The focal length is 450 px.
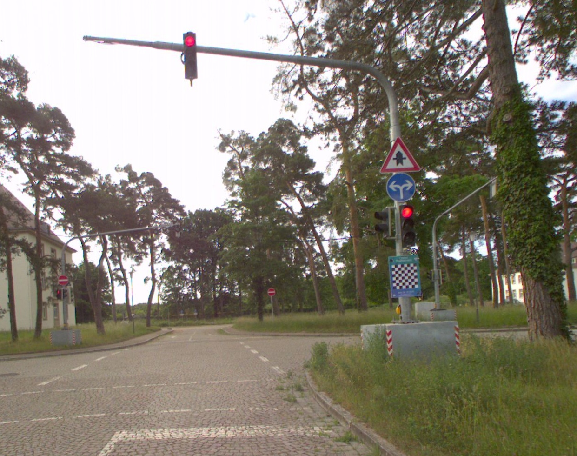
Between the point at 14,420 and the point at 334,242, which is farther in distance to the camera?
the point at 334,242

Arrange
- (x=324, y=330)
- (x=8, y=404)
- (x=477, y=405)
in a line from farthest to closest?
(x=324, y=330)
(x=8, y=404)
(x=477, y=405)

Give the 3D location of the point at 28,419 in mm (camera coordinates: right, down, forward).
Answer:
(-4225, 3014, 6347)

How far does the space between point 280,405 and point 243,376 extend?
3.38m

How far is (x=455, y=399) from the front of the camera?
5409 mm

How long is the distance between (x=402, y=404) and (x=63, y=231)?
24.9 m

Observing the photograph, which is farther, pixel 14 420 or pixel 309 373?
pixel 309 373

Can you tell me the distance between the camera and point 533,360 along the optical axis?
333 inches

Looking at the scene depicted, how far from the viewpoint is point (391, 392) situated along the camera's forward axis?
610cm

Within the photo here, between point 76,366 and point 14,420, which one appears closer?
point 14,420

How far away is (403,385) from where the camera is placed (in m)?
5.94

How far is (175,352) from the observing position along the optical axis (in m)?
18.1

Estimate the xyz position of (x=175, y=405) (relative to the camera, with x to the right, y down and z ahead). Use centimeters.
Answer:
(-189, 292, 705)

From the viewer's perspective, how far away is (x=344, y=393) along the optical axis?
6.87 metres

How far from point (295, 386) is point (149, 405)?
298 cm

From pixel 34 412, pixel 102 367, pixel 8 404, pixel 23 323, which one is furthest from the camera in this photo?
pixel 23 323

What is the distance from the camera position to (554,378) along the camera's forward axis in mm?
7024

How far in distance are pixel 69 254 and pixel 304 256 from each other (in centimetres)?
3616

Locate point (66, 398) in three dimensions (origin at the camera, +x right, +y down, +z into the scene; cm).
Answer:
(-447, 332, 807)

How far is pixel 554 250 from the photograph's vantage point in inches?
427

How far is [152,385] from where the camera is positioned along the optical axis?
31.0 feet

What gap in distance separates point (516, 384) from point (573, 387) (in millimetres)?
662

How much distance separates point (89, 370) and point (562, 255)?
12.5 metres
